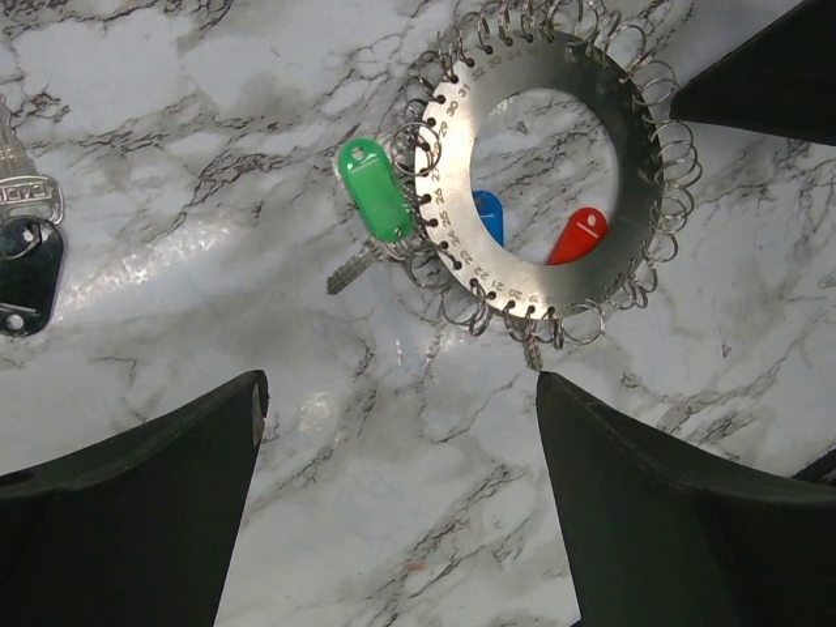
Input: If this photo were rotated 90 degrees clockwise, would the blue-headed key seen at column 490, row 216 end up below or above the black fob?
Output: below
Input: With a horizontal ruler's zero at the left edge of the photo, which has the larger reading, the black fob or the blue-headed key seen at column 490, row 216?
Output: the blue-headed key
Input: With x increasing rightward, is the step dx from the image centre to the red-headed key seen at column 578, row 238 positive?
Output: yes
Input: Coming at the green-headed key seen at column 375, row 192 from the side opposite the red-headed key seen at column 578, row 238: is that the right or left in the camera image?
Output: left
